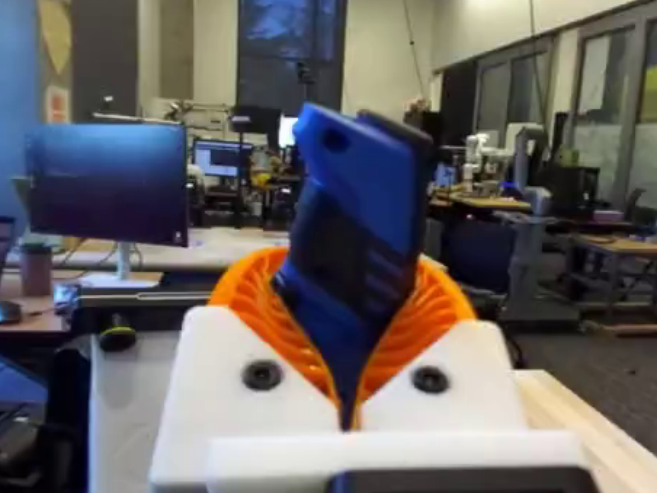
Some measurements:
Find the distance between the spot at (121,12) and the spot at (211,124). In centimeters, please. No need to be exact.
128 cm.

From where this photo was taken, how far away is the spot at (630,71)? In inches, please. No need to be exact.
188 in.

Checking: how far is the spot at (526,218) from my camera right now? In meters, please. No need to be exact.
3.64 m.

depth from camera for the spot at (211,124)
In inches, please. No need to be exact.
211 in.

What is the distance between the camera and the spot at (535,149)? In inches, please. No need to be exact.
163 in.

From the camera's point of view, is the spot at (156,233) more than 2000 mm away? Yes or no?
No.

